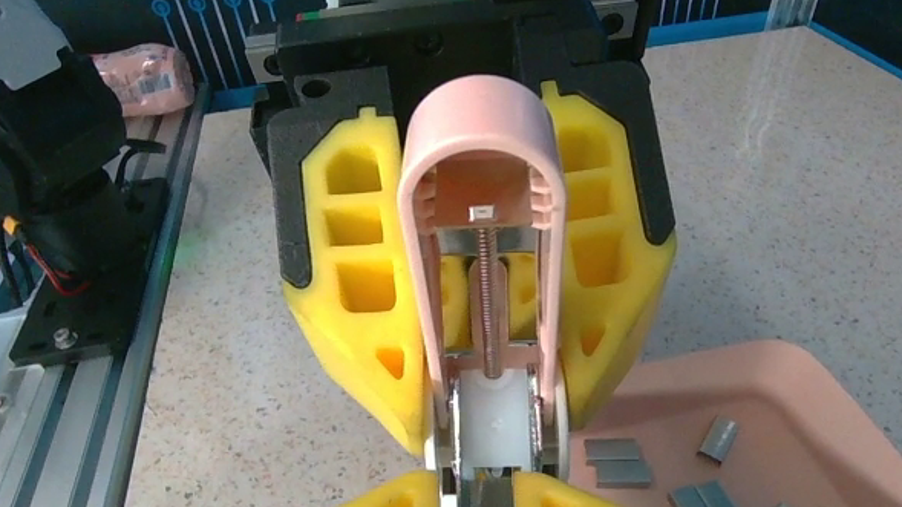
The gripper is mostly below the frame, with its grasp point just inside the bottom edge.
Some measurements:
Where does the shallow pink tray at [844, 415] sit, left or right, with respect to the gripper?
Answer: right
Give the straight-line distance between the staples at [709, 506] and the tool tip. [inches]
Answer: 9.1 inches
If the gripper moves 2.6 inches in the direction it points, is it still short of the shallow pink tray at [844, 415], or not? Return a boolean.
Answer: true
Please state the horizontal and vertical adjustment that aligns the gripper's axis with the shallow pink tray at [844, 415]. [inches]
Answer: right: 6.9 inches, down: 4.3 inches
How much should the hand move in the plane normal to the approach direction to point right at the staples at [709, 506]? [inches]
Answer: right: 4.4 inches, down: 5.8 inches
